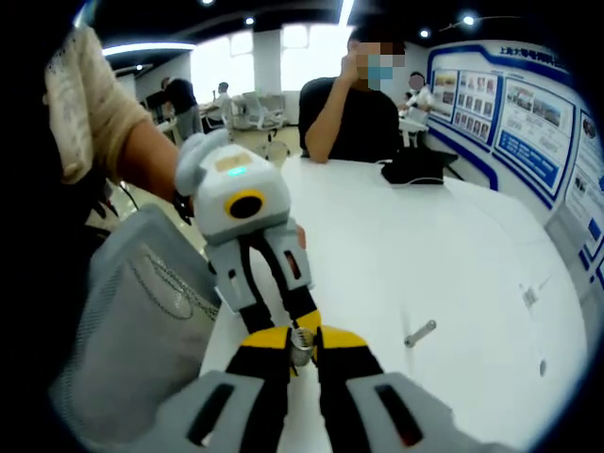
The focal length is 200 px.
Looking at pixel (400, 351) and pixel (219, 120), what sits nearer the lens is pixel (400, 351).
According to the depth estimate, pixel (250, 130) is 401 centimeters from the camera.
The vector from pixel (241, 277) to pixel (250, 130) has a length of 470 centimeters.
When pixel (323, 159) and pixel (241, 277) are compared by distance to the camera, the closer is pixel (241, 277).
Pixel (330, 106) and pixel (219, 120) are 354 centimeters apart.
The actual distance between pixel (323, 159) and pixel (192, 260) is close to 48 centimeters.
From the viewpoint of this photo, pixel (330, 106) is 46 centimeters away.
